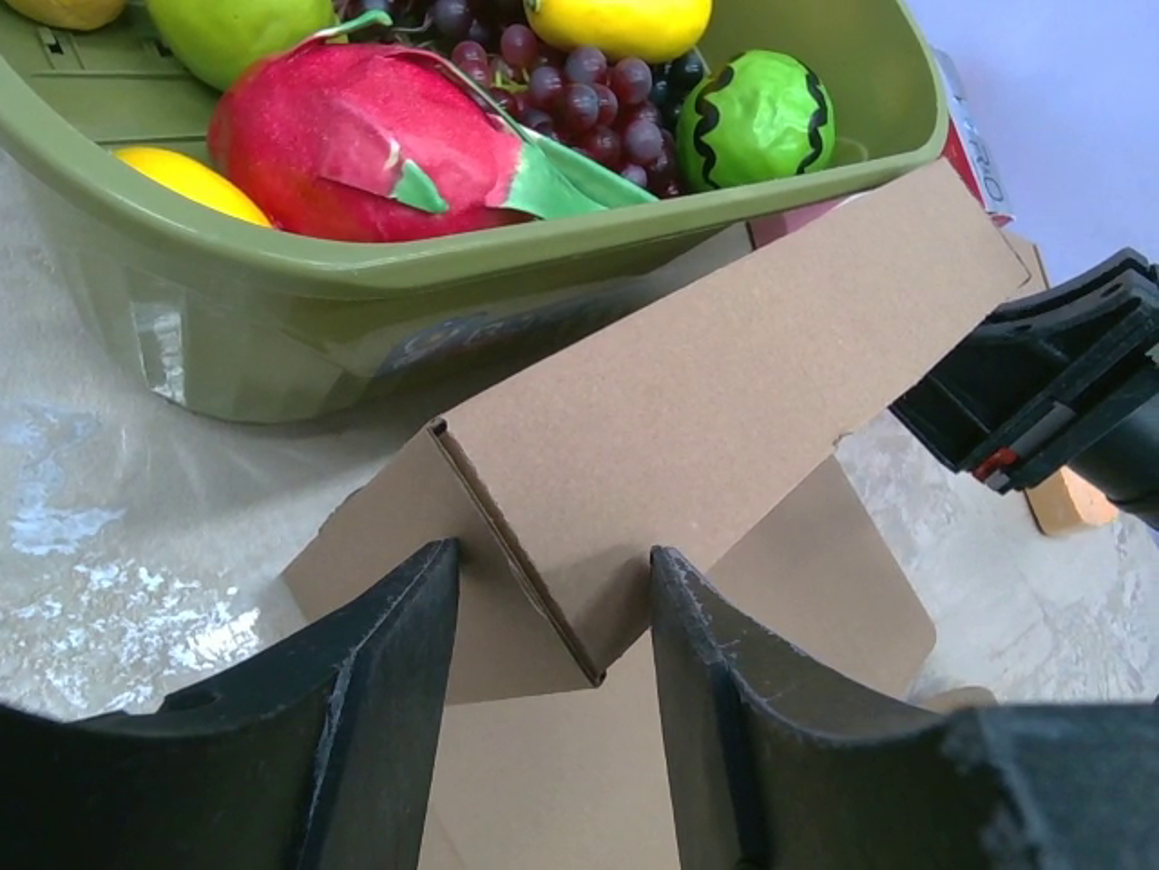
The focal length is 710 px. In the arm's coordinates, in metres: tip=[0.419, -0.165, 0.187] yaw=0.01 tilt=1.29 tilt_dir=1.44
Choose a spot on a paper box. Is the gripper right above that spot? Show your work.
Paper box: pixel (674, 425)
Where the gripper would land: (552, 557)
Gap right in the image ~ 0.025 m
Gap up in the image ~ 0.032 m
Image right, in the arm's axes = (cos(yaw), sin(yaw)) = (cos(0.01), sin(0.01)) = (1.000, 0.010)
Image up, in the arm's axes = (-sin(yaw), cos(yaw)) = (-0.010, 1.000)
Move = gap right * image right + gap up * image up = 0.025 * (1.000, 0.010) + 0.032 * (-0.010, 1.000) = (0.025, 0.032) m
New position = tip + move = (0.419, -0.165) + (0.025, 0.032) = (0.444, -0.133) m
Length of the move = sqrt(0.025**2 + 0.032**2) = 0.041 m
Lined up (within 0.02 m)? 0.041 >= 0.02, so no
